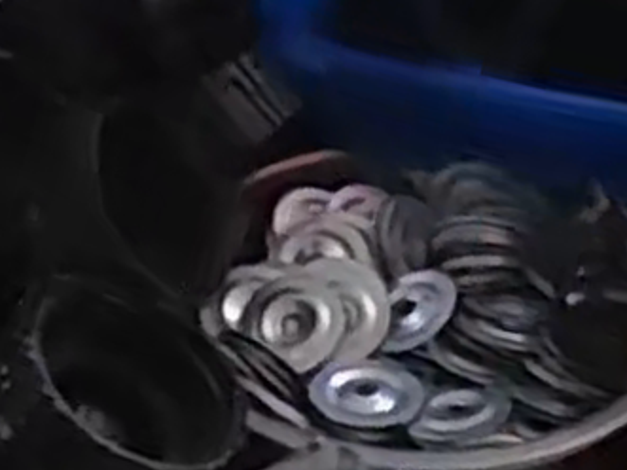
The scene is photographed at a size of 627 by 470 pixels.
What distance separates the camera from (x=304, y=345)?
46.8cm

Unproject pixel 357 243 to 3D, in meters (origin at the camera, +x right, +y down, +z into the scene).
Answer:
(0.016, 0.003, 0.495)

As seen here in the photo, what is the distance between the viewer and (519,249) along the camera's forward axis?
1.628 feet

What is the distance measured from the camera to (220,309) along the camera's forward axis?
48.1cm

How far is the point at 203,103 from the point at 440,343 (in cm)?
11.1

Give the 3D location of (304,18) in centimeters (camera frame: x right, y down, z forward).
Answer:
(-0.3, -7.8, 50.6)

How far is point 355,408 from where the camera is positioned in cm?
44.3

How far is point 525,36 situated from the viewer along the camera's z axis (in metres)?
0.531

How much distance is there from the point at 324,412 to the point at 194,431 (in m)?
0.055

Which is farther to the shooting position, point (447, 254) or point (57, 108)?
point (447, 254)

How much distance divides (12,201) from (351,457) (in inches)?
4.76

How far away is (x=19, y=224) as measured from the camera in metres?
0.403

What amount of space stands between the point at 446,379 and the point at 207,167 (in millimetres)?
105

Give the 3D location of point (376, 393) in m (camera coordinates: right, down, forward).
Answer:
(0.020, 0.051, 0.445)

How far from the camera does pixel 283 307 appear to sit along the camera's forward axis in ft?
1.565

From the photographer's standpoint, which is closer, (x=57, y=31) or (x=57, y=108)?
(x=57, y=108)

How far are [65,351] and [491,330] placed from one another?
0.141 metres

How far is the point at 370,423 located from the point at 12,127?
0.142 meters

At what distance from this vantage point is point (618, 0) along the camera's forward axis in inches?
21.33

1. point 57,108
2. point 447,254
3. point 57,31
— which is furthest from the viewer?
point 447,254

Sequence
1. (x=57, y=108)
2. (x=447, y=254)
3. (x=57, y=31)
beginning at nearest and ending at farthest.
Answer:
(x=57, y=108) < (x=57, y=31) < (x=447, y=254)

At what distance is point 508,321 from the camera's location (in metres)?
0.466
